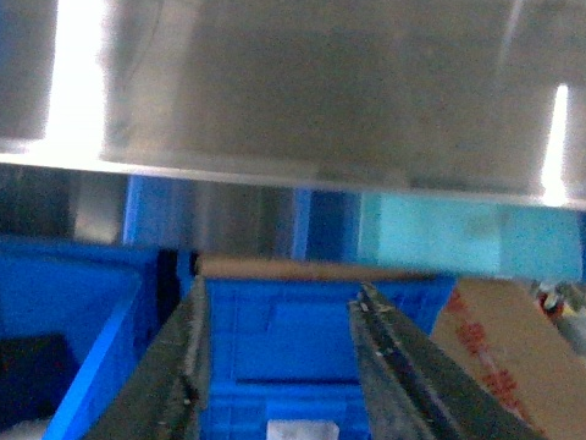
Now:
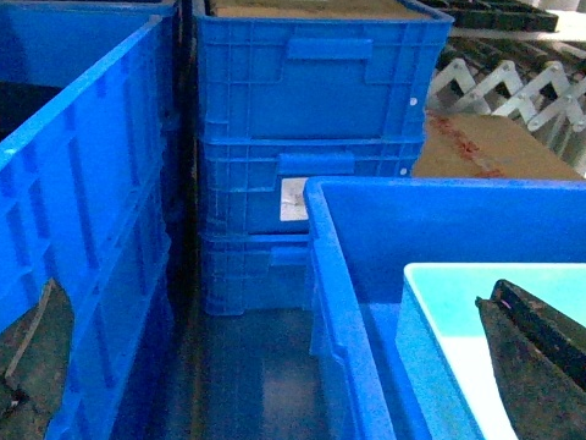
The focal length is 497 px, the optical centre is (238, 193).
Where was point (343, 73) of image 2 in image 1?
[335, 328]
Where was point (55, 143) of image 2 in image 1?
out of view
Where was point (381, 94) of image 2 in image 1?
hidden
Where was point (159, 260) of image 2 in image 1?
out of view
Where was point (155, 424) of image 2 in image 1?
out of view
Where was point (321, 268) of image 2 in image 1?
out of view
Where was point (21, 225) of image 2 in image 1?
out of view
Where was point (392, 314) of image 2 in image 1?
out of view
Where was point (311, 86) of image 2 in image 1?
[301, 338]
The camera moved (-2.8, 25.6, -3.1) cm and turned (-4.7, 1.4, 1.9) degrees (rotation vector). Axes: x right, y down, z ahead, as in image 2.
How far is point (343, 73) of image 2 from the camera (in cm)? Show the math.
Same point in image 1: (335, 328)
Lens distortion: small
Corrected for the turn = (335, 328) rotated by (4.7, -1.4, -1.9) degrees = (324, 282)
Parallax in y = 282 − 73 = 209 px
Pixels from centre = 282 − 193 = 89 px
Depth = (focal length × move down − pixels from centre × move ahead) ÷ parallax = (497 × 25.6 − 89 × (-3.1)) ÷ 209 = (12723.2 − (-275.9)) ÷ 209 = 12999.1 ÷ 209 = 62.2 cm
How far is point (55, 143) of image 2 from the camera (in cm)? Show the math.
Same point in image 1: out of view, so can't triangulate
Estimated depth ≈ 32.2 cm
